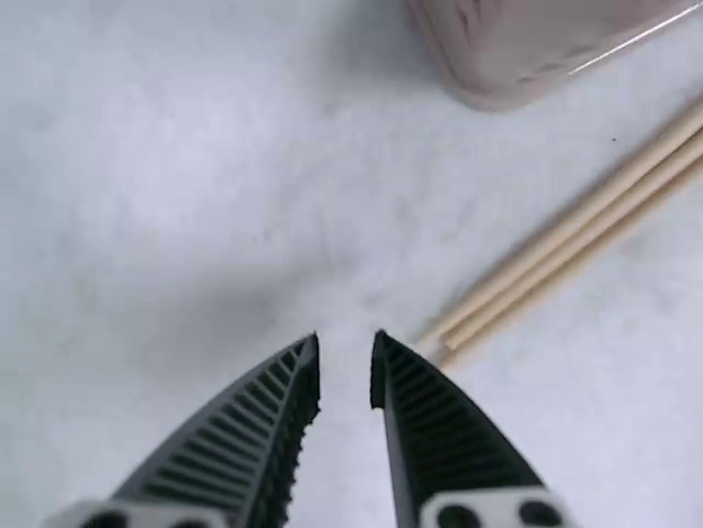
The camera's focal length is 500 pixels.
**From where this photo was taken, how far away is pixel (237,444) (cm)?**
Estimated at 9.2 cm.

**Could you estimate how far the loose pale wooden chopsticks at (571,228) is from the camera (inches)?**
6.0 in from the camera.

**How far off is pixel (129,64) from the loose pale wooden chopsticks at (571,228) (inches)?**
approx 5.4 in

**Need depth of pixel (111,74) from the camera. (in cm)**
I'd estimate 14.4 cm.

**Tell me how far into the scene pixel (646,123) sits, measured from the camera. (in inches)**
Looks like 5.7 in.

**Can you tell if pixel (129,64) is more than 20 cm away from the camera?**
no

